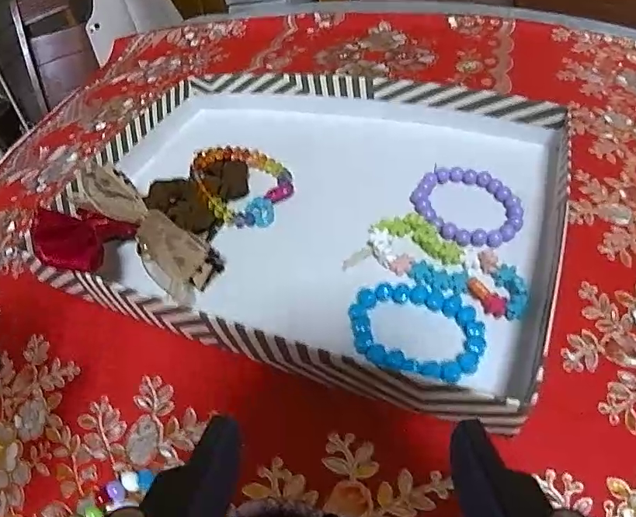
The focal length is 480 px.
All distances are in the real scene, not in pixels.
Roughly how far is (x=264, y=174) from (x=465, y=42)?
0.955 feet

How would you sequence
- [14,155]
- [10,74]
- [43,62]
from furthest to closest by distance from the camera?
1. [10,74]
2. [43,62]
3. [14,155]

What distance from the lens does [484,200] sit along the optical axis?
0.282m

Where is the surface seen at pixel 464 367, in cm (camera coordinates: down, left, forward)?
(4.8, -6.6, 20.3)

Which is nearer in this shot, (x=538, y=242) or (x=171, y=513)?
(x=171, y=513)

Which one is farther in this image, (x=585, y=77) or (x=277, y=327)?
(x=585, y=77)

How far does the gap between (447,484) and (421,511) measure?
0.63 inches

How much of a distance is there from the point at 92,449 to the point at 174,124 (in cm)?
29.3

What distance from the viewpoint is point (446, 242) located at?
264 mm

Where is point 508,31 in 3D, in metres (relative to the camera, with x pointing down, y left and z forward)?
(-0.264, -0.211, 0.467)

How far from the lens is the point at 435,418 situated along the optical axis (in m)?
0.196

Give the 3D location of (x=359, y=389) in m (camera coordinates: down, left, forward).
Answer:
(0.058, -0.018, 0.203)

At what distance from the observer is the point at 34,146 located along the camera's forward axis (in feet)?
1.641

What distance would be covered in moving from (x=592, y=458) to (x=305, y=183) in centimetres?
24.3

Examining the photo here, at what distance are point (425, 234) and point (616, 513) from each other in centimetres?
17.4

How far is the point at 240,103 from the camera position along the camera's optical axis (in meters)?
0.409

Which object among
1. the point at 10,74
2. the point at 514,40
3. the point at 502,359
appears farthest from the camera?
the point at 10,74

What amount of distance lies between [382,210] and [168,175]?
0.596 feet

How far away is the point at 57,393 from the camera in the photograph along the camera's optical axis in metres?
0.242

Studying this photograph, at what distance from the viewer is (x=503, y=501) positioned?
0.251 ft

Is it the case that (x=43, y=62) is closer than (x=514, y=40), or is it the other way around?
(x=514, y=40)

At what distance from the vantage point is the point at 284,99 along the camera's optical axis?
0.387 metres

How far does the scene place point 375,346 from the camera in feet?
0.713
